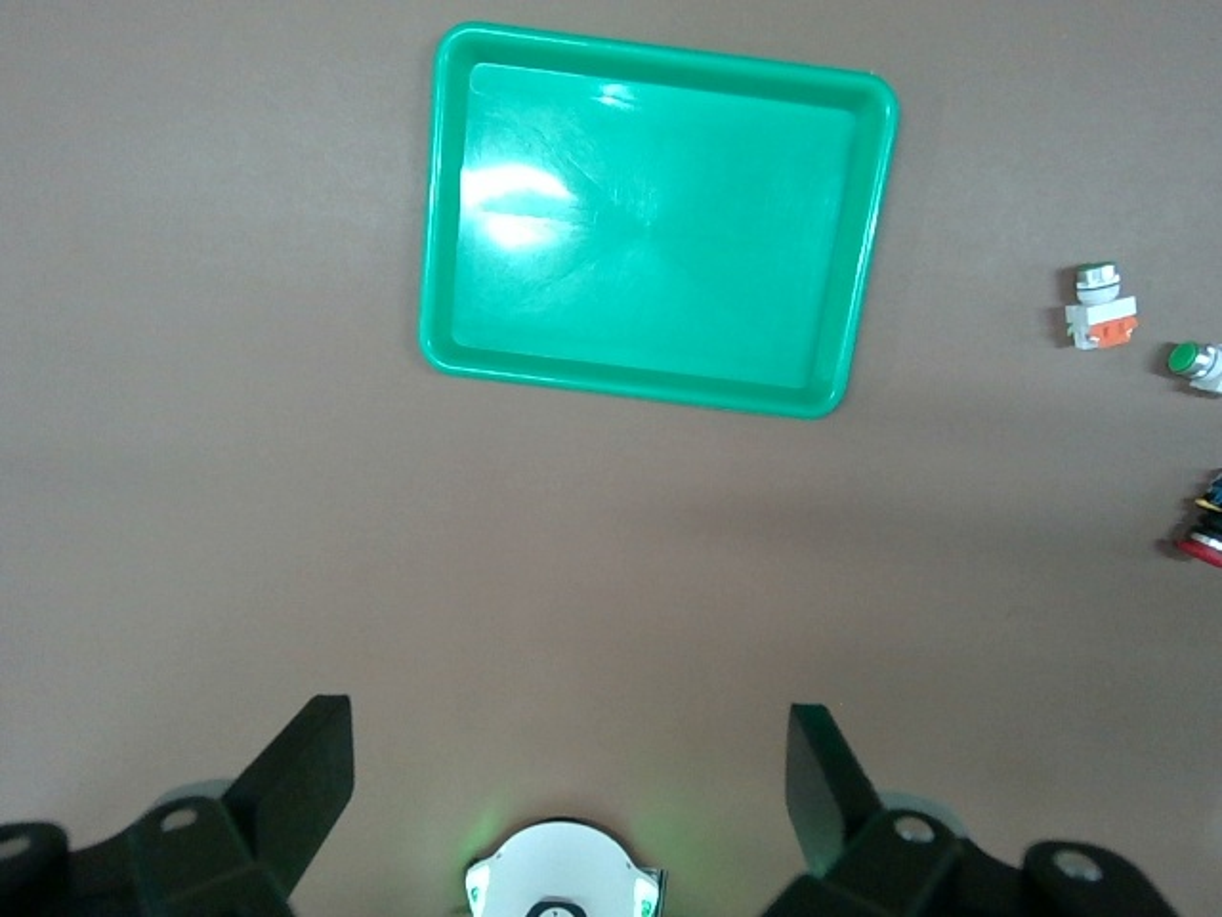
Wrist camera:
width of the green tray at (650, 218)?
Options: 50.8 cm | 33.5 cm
33.5 cm
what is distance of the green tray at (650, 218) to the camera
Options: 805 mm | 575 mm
575 mm
